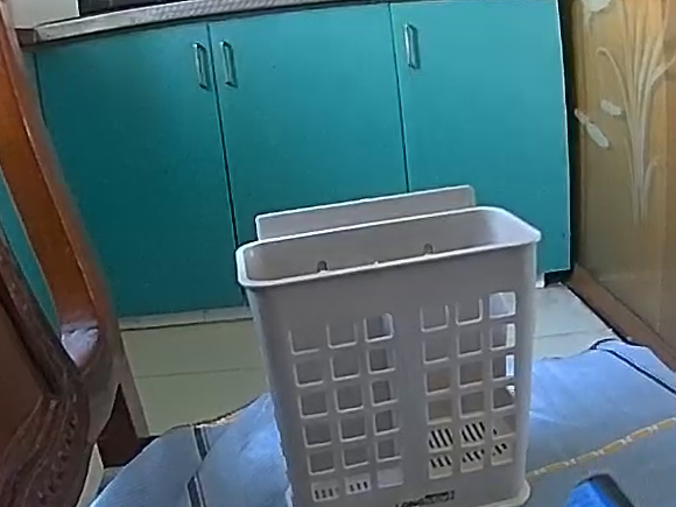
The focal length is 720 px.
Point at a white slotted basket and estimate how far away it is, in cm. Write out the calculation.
Location: (394, 312)
Edge pixels: (268, 385), (532, 338)
Apparent size = sqrt((532 - 268)^2 + (385 - 338)^2) = 268 px
Actual size: about 13.3 cm
Distance from the camera = focal length * actual size / apparent size = 720 * 13.3 / 268 = 35.7 cm
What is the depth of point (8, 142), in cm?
41.6
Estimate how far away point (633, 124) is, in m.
1.316
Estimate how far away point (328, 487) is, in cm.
36.2
